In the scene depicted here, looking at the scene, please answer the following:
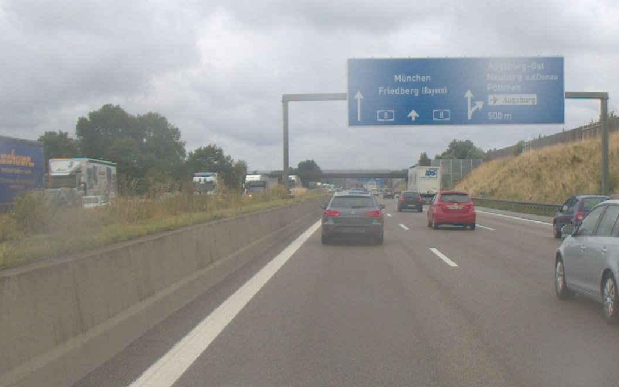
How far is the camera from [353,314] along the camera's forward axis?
38.2ft

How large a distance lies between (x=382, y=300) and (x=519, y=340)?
359 centimetres

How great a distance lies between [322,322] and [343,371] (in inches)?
113

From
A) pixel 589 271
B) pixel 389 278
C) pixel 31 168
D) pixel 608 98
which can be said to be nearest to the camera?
pixel 589 271

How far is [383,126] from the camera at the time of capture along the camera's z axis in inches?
2393

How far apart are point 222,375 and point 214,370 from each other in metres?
0.19

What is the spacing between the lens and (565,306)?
12.3 m

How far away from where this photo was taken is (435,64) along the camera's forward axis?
6061 centimetres

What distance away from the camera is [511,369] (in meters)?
8.04

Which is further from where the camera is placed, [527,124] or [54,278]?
[527,124]

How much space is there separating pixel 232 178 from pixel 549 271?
19.6 meters

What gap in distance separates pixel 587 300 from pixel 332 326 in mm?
3700

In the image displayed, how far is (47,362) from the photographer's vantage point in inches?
272

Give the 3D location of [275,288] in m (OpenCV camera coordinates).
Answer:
(-0.51, 1.38, 14.39)

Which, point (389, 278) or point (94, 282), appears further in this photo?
point (389, 278)

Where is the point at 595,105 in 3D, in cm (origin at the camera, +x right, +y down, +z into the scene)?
(1841, -544, 5953)

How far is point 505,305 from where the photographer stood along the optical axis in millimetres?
12488

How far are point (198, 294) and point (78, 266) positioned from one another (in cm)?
509

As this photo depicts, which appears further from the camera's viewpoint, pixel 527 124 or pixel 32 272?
pixel 527 124

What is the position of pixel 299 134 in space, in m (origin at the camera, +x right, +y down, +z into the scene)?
(-0.66, -3.63, 61.14)

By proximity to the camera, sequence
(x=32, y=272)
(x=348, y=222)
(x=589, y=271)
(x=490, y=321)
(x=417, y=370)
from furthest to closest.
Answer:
(x=348, y=222) > (x=589, y=271) > (x=490, y=321) > (x=417, y=370) > (x=32, y=272)

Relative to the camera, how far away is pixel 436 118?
6058 centimetres

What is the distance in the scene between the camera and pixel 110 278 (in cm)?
898
